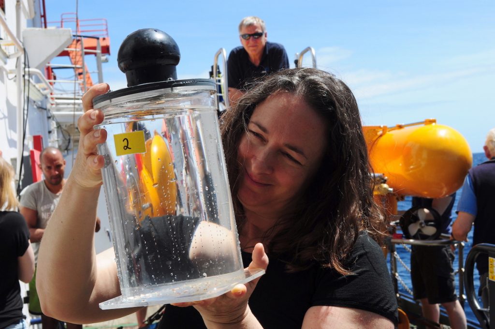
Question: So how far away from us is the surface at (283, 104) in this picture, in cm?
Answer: The surface at (283, 104) sits about 272.4 centimetres away.

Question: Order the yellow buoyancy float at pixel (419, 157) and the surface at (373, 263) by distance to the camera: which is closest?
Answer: The surface at (373, 263) is nearer the lens.

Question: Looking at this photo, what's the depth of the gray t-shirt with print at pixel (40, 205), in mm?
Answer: It's about 4941 millimetres away.

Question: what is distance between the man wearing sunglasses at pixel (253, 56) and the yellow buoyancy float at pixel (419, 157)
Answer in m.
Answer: Roughly 1.250 metres in a straight line.

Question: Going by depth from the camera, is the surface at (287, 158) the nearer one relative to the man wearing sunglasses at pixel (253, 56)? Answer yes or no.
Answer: yes

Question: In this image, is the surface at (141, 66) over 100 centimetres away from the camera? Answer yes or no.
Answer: yes

